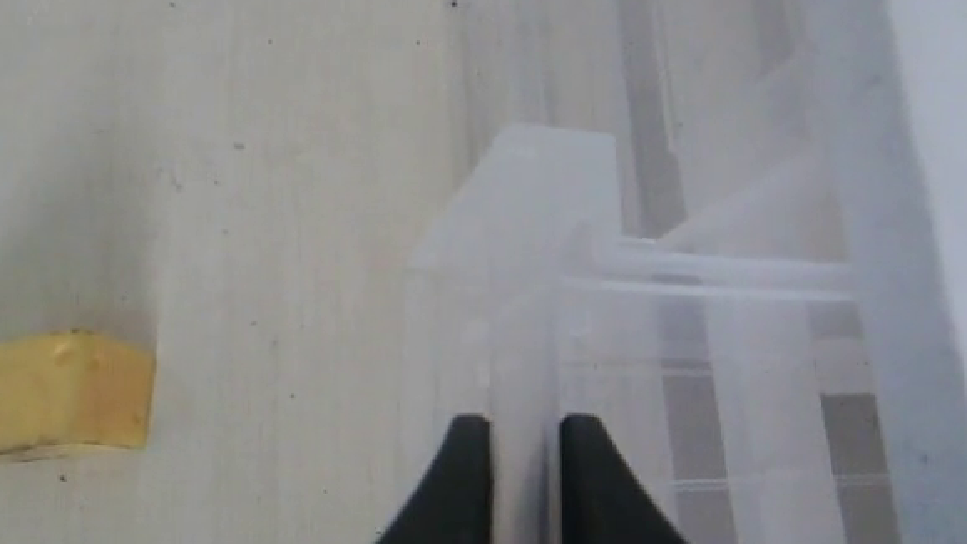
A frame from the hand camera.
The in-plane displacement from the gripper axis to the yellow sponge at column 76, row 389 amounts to 0.13 m left and 0.05 m down.
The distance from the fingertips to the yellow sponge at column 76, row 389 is 0.19 m.
